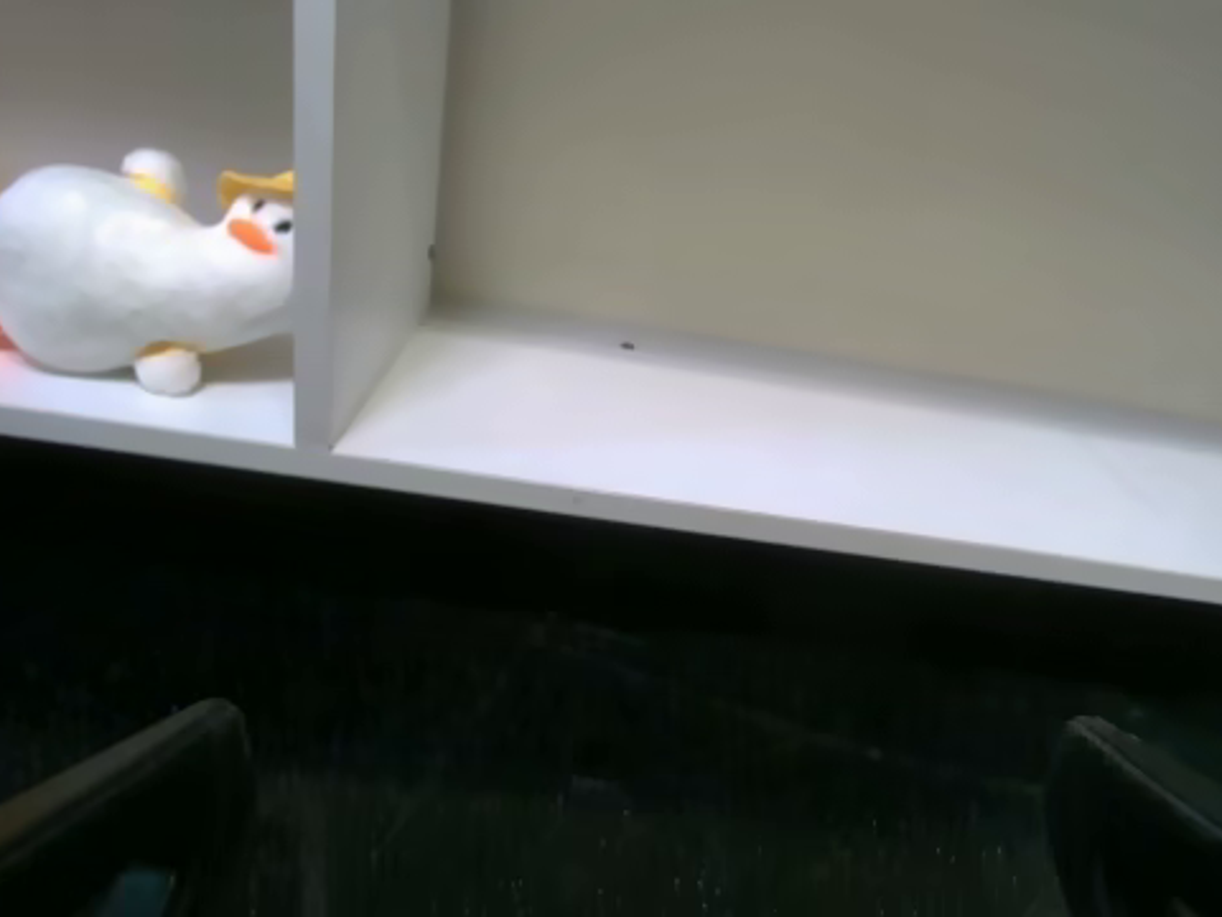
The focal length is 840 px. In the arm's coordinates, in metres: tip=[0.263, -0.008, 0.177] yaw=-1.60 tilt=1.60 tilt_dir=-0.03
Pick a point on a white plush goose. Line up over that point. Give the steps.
White plush goose: pixel (143, 255)
Going straight down, the gripper lands: below the picture
Offset right in the picture ≈ -0.190 m
Offset up in the picture ≈ 0.229 m
Picture right, in the arm's axes = (cos(yaw), sin(yaw)) = (cos(-1.60), sin(-1.60)) = (-0.029, -1.000)
Picture up, in the arm's axes = (-sin(yaw), cos(yaw)) = (1.000, -0.029)
Move = offset right × picture right + offset up × picture up = -0.190 × (-0.029, -1.000) + 0.229 × (1.000, -0.029) = (0.235, 0.183) m
Goal = tip + move = (0.263, -0.008) + (0.235, 0.183) = (0.498, 0.175) m
Distance to move = √(0.235² + 0.183²) = 0.298 m
Lined up already (within 0.02 m)? 0.298 ≥ 0.02, so no
